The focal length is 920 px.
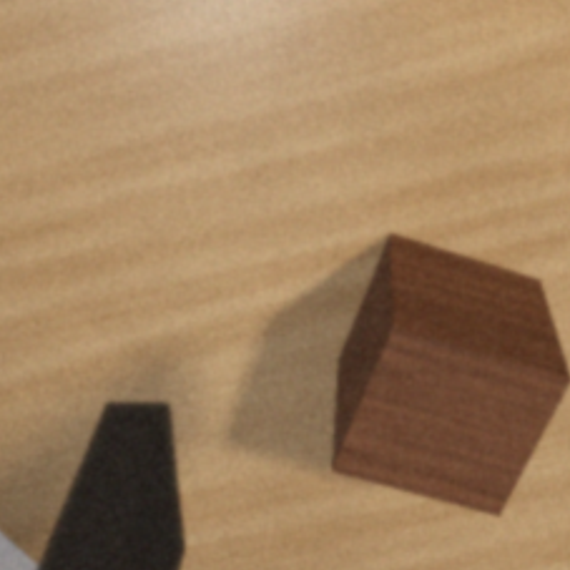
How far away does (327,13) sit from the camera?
0.181 metres

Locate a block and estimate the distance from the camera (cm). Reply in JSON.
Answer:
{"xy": [445, 377], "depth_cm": 18.1}

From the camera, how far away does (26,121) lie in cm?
20.0

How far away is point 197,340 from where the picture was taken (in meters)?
0.227

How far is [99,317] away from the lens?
225mm
